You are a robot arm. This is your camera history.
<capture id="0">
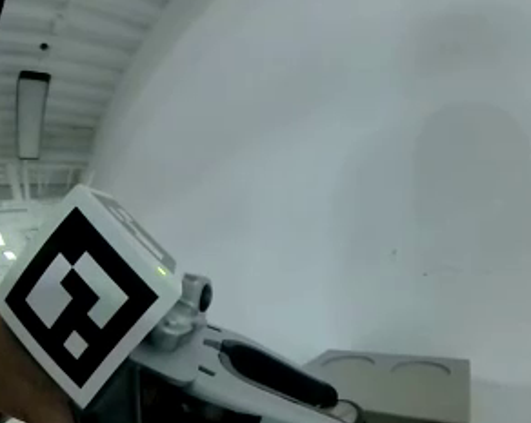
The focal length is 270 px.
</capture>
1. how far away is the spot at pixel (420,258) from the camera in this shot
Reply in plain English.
It's about 15.6 inches away.
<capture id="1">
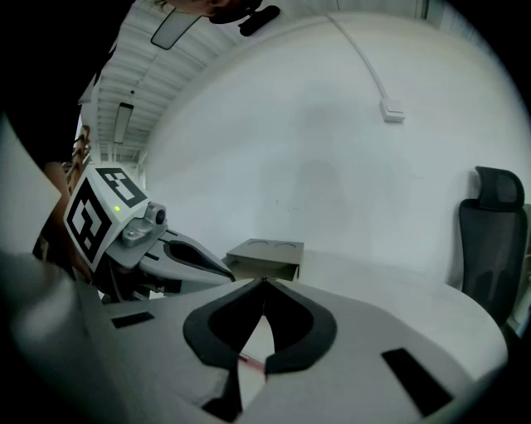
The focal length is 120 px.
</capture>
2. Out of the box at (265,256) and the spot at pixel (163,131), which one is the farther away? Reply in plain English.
It would be the spot at pixel (163,131).
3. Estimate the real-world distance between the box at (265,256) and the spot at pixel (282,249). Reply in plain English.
I'd say 3.2 inches.
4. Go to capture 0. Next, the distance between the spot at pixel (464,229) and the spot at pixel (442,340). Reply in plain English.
It comes to 7.2 inches.
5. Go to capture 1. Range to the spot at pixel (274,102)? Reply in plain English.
Estimated at 19.7 inches.
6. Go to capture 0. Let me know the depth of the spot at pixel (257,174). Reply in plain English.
Approximately 28.1 inches.
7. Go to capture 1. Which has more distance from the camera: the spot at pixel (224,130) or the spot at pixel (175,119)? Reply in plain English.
Probably the spot at pixel (175,119).
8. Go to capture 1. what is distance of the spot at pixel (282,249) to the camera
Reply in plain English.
The depth is 16.8 inches.
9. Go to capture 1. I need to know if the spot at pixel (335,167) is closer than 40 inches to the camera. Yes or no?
yes
